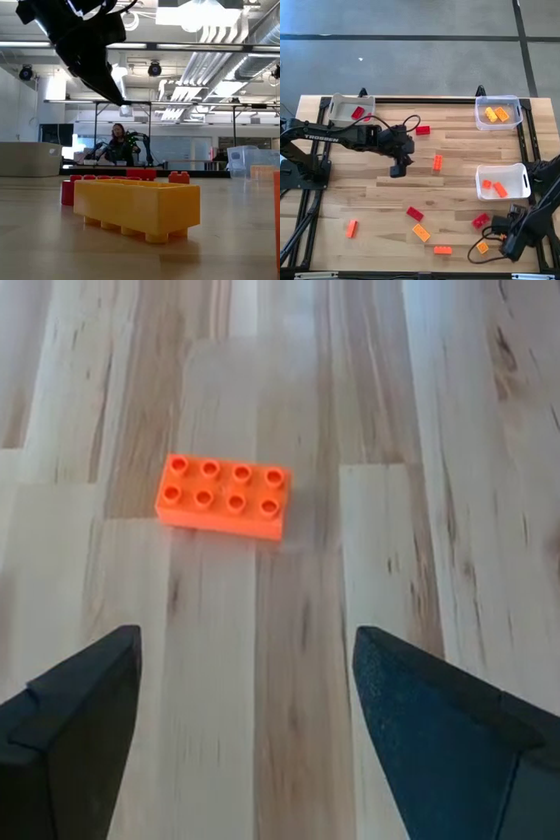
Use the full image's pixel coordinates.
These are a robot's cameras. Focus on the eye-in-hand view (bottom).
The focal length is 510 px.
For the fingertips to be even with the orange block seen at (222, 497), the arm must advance 14.8 cm.
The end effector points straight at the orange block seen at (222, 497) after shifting 0.5 cm to the left and 0.2 cm up.
